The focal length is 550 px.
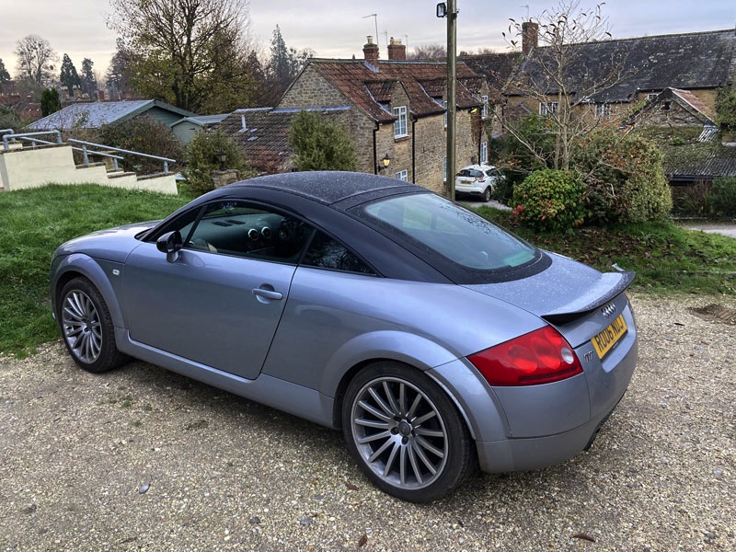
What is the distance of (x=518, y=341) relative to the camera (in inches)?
96.3

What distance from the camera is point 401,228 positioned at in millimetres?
3033

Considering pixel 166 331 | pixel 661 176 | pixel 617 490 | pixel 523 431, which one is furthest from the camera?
pixel 661 176

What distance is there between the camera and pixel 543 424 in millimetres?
2445

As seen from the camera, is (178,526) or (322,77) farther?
(322,77)

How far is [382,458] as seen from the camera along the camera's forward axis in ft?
9.52

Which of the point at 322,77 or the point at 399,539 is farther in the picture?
the point at 322,77

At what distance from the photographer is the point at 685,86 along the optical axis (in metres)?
38.2

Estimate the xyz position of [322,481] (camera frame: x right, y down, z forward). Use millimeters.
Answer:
(-247, 1114, 2992)

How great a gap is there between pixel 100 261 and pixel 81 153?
1149cm

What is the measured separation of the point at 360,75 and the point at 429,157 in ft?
17.8

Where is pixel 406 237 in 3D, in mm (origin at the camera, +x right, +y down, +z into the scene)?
(204, -204, 2947)

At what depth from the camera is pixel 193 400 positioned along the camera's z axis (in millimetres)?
3887

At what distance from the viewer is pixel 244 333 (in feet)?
10.5

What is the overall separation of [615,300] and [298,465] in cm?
199

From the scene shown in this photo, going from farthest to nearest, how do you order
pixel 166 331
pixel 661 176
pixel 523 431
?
pixel 661 176
pixel 166 331
pixel 523 431

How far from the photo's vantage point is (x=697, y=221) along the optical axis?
74.9 ft

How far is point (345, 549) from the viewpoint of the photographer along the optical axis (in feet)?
8.22

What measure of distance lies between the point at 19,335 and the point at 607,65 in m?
39.3

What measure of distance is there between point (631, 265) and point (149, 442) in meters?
6.24

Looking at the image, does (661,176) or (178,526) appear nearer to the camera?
(178,526)

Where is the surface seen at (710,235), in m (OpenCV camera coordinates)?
(5.55, -0.65, 8.94)

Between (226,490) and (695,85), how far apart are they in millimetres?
44594
